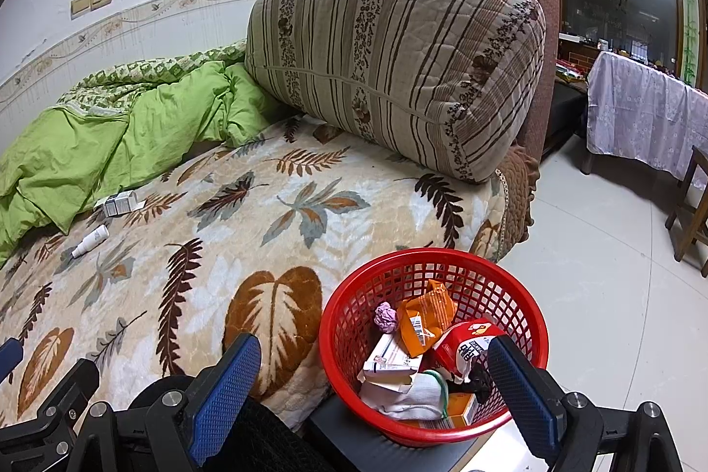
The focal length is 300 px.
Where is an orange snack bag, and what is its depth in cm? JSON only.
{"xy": [427, 315], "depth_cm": 31.5}
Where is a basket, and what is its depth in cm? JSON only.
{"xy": [483, 289], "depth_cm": 31.9}
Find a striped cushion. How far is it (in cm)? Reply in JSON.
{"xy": [424, 65], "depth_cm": 37.1}
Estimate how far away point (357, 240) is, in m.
0.367
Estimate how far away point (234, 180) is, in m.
0.525
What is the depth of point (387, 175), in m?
0.485
